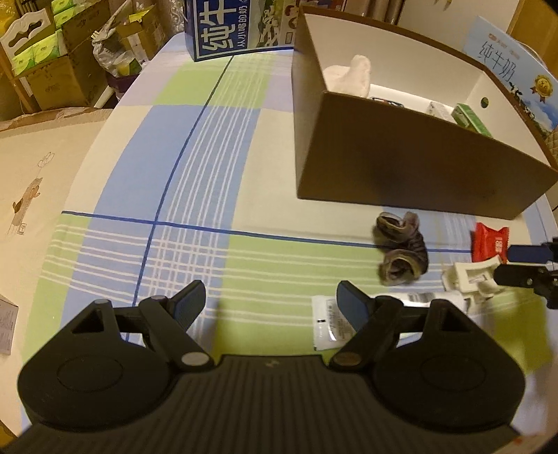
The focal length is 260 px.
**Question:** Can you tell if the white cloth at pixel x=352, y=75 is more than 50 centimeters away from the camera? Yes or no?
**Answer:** no

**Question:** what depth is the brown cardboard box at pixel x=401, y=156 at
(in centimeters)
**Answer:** Around 18.4 centimeters.

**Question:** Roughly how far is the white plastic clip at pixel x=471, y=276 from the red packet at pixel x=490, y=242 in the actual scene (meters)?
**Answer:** Looks like 0.065 meters.

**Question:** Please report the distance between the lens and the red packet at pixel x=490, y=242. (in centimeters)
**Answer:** 21.9 centimeters, roughly.

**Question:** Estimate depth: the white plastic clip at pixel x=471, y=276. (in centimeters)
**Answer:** Roughly 19.8 centimeters from the viewpoint.

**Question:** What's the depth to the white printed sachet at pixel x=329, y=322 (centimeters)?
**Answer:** Roughly 19.1 centimeters from the viewpoint.

